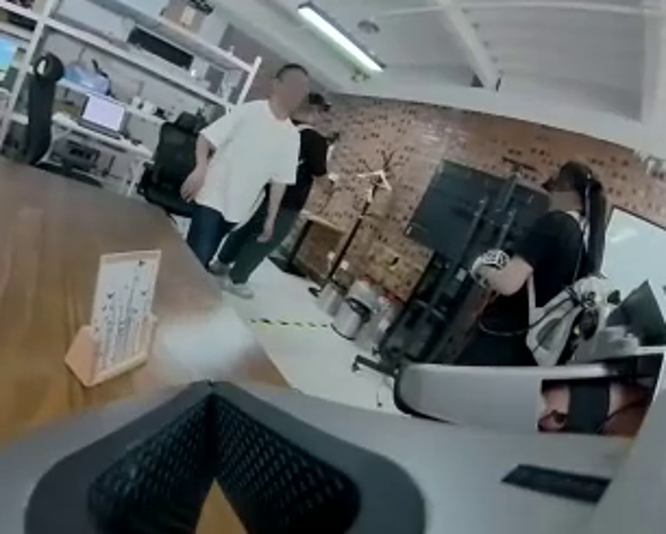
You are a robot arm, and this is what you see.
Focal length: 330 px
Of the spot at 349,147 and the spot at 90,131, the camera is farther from the spot at 349,147.
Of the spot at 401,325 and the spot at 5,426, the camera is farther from the spot at 401,325.
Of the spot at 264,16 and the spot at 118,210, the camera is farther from the spot at 264,16.
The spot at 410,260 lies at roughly 10.2 feet from the camera.
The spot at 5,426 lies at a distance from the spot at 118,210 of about 2.4 feet.
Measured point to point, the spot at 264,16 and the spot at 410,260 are 10.1 feet apart.
